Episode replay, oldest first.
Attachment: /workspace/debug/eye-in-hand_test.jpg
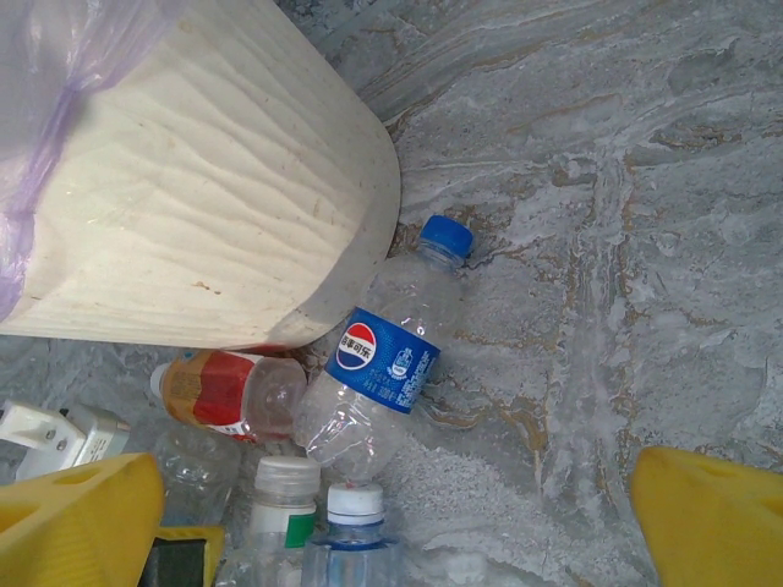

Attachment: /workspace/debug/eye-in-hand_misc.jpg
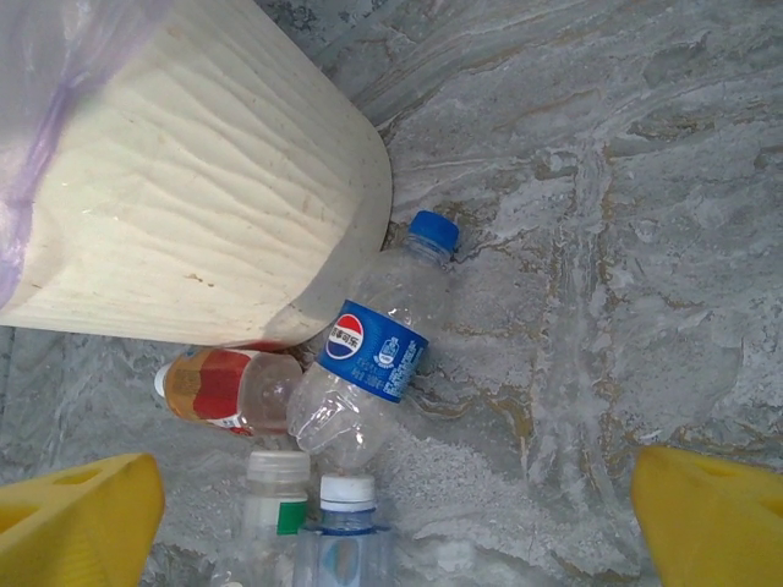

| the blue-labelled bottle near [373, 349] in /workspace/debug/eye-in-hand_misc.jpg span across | 5 cm |
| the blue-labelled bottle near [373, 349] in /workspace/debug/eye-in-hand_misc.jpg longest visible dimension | 15 cm |
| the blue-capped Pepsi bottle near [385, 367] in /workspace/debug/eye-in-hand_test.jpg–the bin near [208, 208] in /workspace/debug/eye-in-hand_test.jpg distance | 12 cm |
